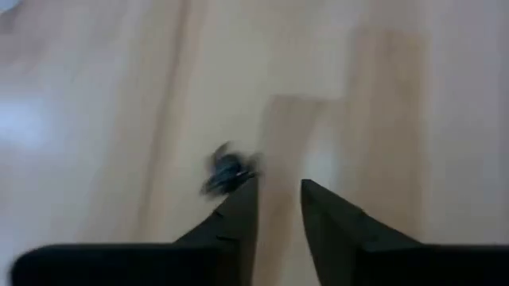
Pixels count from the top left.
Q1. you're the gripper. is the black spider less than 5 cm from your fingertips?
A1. Yes

